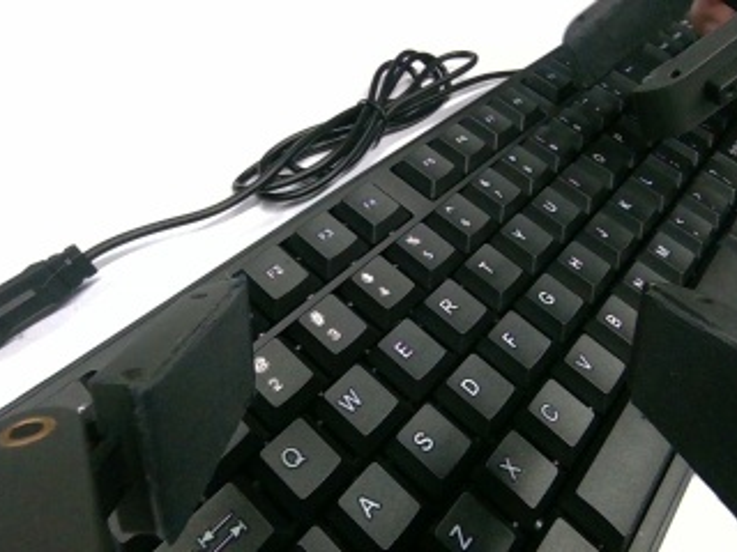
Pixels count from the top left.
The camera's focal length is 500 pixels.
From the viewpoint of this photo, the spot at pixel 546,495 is eleven centimetres away.
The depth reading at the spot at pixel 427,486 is eleven centimetres.
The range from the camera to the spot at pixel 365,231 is fifteen centimetres.
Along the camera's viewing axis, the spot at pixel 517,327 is fourteen centimetres out.
